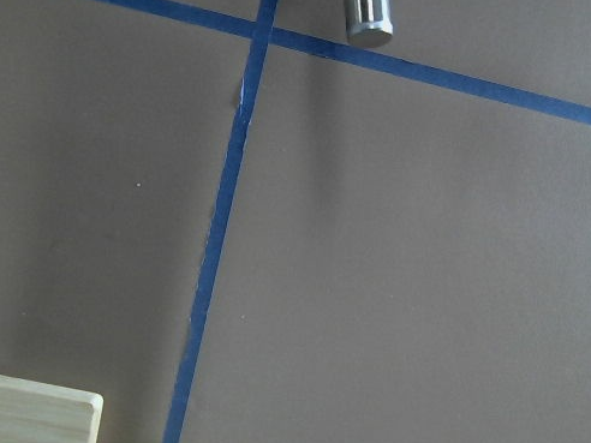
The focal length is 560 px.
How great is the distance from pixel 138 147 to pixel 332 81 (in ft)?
0.400

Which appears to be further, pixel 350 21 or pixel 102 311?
pixel 102 311

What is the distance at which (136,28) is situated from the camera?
0.333 metres

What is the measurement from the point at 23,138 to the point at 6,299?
97mm

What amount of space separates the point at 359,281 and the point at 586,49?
0.656 feet

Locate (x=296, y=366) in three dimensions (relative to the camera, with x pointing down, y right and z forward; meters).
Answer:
(0.091, 0.000, 0.345)

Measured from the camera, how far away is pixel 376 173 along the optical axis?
33.9 centimetres

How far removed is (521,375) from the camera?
1.135 feet

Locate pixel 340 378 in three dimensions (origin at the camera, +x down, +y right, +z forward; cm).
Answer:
(9.9, 2.8, 34.6)

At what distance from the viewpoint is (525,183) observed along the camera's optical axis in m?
0.339

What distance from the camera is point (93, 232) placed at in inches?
13.40

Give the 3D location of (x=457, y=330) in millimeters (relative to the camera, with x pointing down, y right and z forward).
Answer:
(69, 102, 344)

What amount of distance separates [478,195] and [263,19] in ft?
0.550

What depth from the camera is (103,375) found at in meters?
0.345

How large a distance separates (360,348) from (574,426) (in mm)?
150

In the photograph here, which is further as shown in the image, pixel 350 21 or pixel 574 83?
pixel 574 83

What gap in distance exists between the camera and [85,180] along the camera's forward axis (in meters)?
0.339

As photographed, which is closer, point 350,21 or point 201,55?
point 350,21

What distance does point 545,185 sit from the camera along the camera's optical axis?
1.114 ft

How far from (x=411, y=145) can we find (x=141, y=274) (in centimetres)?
18.2

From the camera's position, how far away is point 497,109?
337mm
